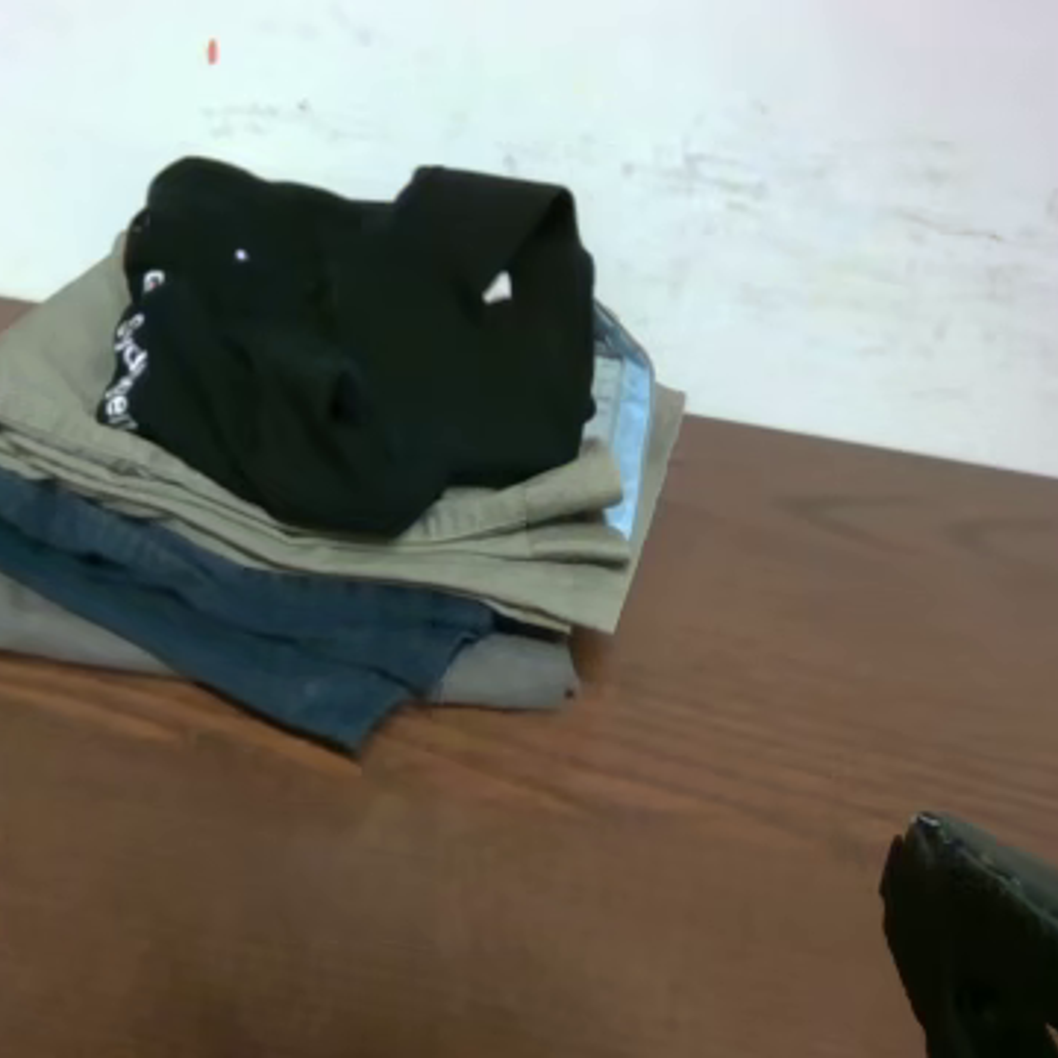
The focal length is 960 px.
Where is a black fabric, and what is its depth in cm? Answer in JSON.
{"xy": [330, 377], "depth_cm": 33.7}
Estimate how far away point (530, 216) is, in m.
0.422
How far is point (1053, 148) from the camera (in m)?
0.505
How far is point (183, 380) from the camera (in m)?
0.362
